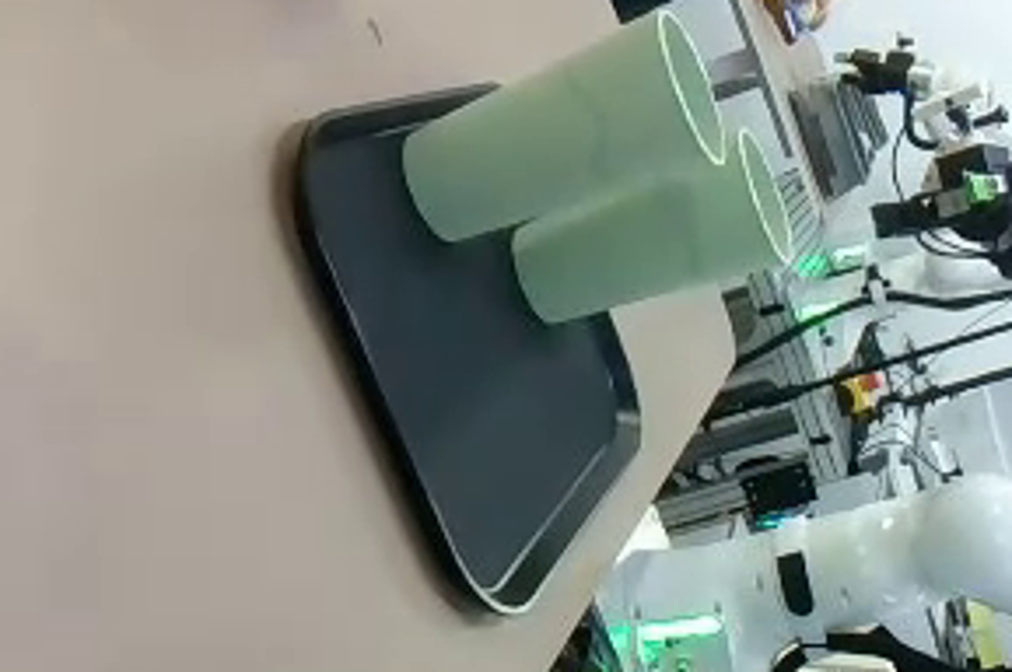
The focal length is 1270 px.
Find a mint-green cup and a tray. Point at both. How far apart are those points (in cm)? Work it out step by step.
Mint-green cup: pixel (621, 113), depth ≈ 60.2 cm
Tray: pixel (506, 414), depth ≈ 70.2 cm
Offset across the image ≈ 15.4 cm
Depth offset = 70.2 − 60.2 = 10.0 cm
Straight-line distance = √(offset across the image² + depth offset²) = √(15.4² + 10.0²) = 18.4 cm
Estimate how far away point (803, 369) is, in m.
2.667
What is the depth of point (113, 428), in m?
0.408
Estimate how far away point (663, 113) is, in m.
0.596
